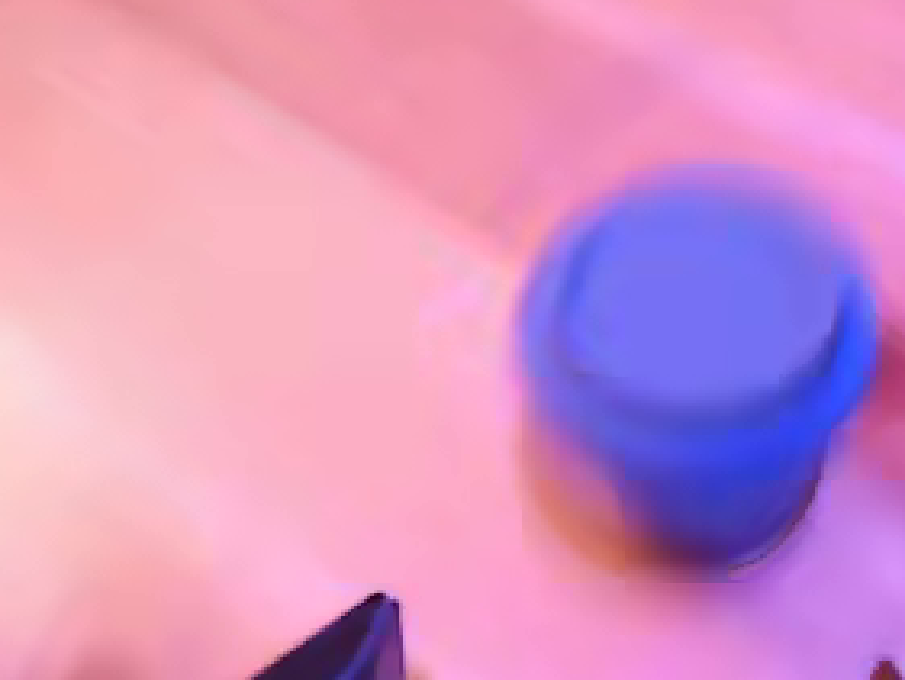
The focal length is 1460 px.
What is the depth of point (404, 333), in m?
0.201
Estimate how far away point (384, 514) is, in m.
0.186
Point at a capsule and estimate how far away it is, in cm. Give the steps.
Pixel: (694, 352)
Opposite edges: (594, 462), (833, 223)
Size in the image = √((833 - 594)² + (462 - 223)²) = 338 px
True size ≈ 3.6 cm
Depth = focal length × true size / size in the image = 1460 × 3.6 / 338 = 15.6 cm
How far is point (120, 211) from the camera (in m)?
0.217
